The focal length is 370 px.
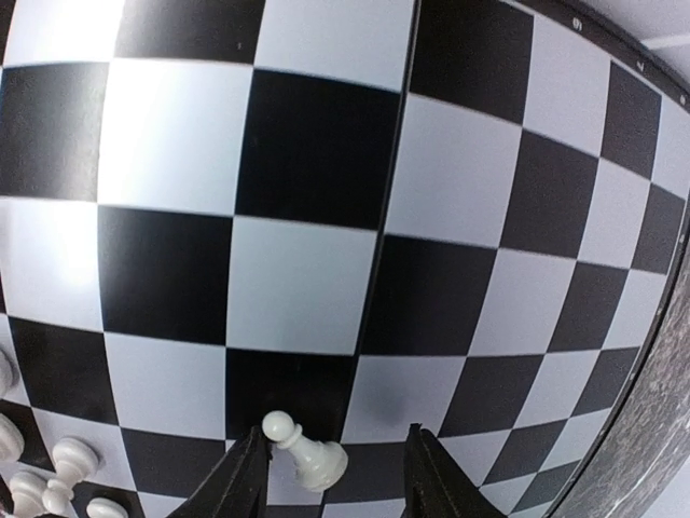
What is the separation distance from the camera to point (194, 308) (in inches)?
3.14

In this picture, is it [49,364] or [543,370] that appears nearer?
[49,364]

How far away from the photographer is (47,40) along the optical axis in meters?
0.06

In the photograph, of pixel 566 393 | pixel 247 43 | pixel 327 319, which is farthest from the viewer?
pixel 566 393

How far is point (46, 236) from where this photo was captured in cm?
6.8

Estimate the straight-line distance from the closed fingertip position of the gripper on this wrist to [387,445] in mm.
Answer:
19

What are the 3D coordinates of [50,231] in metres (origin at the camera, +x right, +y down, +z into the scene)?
(-0.066, -0.007, 0.068)

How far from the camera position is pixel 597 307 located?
103 mm

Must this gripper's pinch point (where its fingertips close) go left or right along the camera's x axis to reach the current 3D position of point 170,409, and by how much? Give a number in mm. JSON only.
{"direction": "left", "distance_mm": 44}

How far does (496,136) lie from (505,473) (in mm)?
126

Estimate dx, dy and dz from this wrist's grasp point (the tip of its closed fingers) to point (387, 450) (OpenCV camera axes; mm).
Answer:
(16, 7, 10)

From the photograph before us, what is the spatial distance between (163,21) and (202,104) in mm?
21

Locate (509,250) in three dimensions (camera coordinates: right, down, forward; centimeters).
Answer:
(4.6, -0.2, 8.9)

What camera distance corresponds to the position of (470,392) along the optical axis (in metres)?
0.10

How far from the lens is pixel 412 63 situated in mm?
72

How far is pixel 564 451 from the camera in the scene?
12.7 cm

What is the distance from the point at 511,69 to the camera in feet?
0.25

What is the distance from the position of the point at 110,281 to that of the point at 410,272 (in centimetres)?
7.0

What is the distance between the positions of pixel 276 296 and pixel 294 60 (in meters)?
0.05

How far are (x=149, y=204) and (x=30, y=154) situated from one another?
1.32 inches

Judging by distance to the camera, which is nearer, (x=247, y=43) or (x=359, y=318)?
(x=247, y=43)

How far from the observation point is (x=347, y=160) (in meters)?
0.08

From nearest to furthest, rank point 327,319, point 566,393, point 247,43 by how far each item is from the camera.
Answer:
point 247,43
point 327,319
point 566,393

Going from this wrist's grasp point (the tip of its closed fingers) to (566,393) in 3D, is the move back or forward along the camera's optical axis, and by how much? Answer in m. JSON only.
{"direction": "forward", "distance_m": 0.020}

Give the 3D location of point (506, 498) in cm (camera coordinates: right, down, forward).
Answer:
(7.6, 10.6, 12.9)

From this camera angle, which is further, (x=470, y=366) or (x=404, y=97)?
(x=470, y=366)

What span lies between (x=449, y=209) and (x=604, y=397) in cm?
11.8
